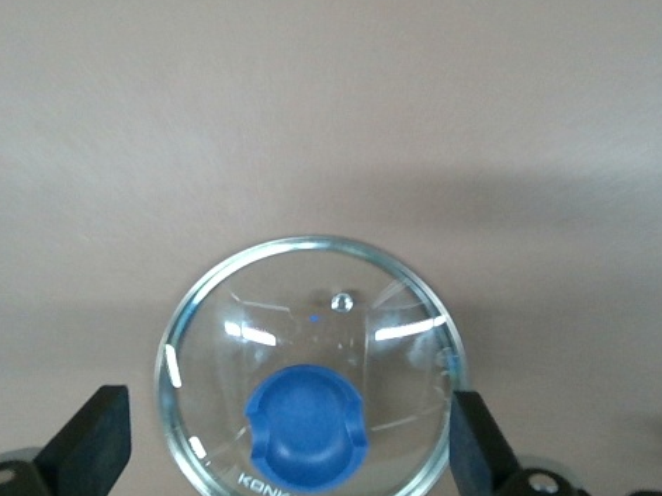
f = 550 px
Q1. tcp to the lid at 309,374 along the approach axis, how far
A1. 8.7 centimeters ahead.

